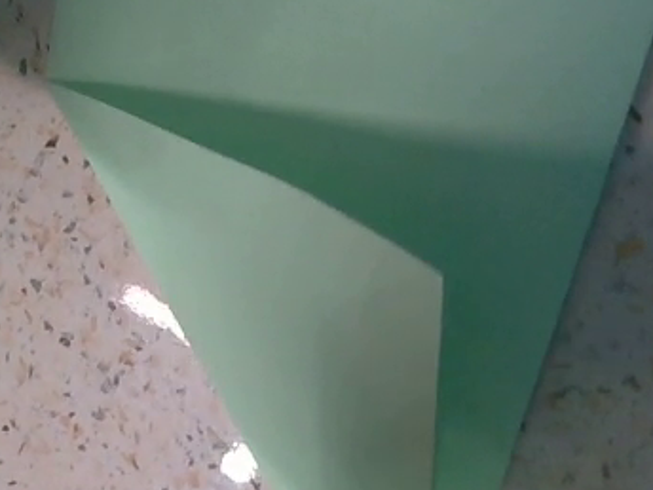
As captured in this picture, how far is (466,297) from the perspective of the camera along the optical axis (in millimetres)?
115

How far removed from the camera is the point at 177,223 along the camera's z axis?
13.3 cm

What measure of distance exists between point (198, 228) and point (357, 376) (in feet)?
0.126

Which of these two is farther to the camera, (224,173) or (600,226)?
(224,173)

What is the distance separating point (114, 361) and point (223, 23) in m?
0.065

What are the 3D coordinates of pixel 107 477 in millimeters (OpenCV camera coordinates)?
(-44, 46, 144)

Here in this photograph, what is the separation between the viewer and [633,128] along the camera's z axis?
10.5 cm

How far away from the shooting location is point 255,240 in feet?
0.420

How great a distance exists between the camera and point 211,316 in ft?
0.434

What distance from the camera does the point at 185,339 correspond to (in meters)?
0.135

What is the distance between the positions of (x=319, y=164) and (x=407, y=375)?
0.121ft

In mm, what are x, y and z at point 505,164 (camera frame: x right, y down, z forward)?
(27, -12, 112)

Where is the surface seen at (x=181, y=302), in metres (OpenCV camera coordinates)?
(-0.026, 0.011, 0.134)

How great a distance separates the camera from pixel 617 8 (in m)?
0.105

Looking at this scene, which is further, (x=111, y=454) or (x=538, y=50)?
(x=111, y=454)

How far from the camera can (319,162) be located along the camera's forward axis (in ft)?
0.402

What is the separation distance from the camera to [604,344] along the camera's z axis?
10.8 centimetres

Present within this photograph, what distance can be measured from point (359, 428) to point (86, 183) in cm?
6.8

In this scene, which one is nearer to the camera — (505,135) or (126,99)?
(505,135)

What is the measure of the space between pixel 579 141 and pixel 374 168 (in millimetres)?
31

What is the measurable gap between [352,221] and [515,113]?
0.030 meters
